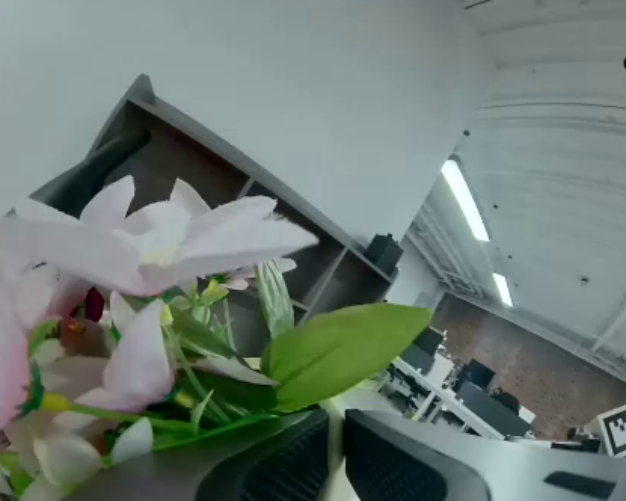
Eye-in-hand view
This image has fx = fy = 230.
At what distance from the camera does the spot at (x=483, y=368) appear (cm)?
about 335.0 cm

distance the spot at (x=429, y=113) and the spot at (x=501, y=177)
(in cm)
about 165.3 cm

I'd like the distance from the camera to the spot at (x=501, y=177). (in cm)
about 185.5 cm

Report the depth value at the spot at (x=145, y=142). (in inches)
about 15.9 in

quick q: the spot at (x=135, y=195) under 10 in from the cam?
no

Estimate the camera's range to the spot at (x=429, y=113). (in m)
about 0.899 m

